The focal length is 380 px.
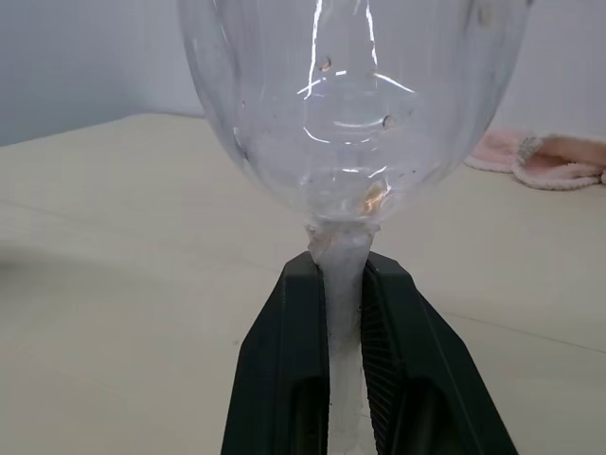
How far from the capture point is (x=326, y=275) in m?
0.081

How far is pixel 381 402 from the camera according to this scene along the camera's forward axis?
67 millimetres

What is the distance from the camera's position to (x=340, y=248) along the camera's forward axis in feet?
0.269

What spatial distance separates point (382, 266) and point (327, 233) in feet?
0.047

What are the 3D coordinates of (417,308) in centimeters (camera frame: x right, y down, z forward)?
(2.2, 1.5, 6.9)

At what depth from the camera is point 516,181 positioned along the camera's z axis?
38.8cm

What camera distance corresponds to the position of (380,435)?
68 mm

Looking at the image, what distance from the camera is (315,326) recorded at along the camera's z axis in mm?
64

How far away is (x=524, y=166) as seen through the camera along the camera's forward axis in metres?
0.382

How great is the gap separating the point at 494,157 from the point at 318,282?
0.426 m

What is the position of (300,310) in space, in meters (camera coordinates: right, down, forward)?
(0.000, 0.015, 0.067)

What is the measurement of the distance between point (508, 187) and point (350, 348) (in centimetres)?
35.9

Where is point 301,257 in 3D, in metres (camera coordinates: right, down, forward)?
(0.000, 0.007, 0.088)

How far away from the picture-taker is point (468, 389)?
0.059m

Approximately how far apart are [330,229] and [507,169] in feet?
1.299

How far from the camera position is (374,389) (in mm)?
71

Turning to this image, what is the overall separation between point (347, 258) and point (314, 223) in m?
0.018

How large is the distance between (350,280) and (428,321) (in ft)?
0.066
